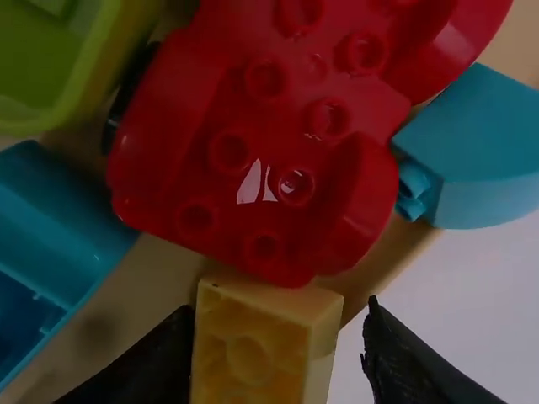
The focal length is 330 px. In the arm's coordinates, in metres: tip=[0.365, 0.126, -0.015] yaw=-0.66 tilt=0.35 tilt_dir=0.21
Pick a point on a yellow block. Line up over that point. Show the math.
Yellow block: at (252, 358)
Going straight down, the gripper lands at: (278, 324)
Gap right in the image ≈ -0.011 m
Gap up in the image ≈ 0.004 m
Image right, in the arm's axes = (cos(yaw), sin(yaw)) = (cos(-0.66), sin(-0.66)) = (0.790, -0.613)
Image up, in the arm's axes = (-sin(yaw), cos(yaw)) = (0.613, 0.790)
Move = gap right × image right + gap up × image up = -0.011 × (0.790, -0.613) + 0.004 × (0.613, 0.790) = (-0.006, 0.010) m
Target = tip + move = (0.365, 0.126) + (-0.006, 0.010) = (0.359, 0.136) m
Distance to move = √((-0.006)² + 0.010²) = 0.012 m
Already lined up (within 0.02 m)? 0.012 < 0.02, so yes
